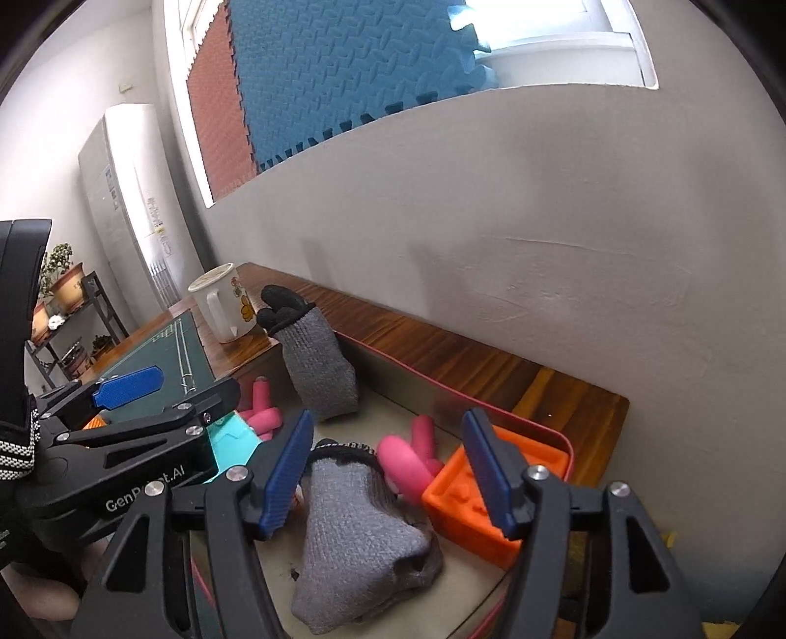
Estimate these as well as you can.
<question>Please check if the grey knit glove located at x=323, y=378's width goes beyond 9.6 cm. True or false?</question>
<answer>false</answer>
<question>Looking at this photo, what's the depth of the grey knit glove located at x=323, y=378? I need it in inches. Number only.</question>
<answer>9</answer>
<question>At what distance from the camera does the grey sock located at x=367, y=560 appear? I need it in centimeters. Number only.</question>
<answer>10</answer>
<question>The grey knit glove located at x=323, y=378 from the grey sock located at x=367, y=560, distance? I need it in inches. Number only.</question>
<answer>6</answer>
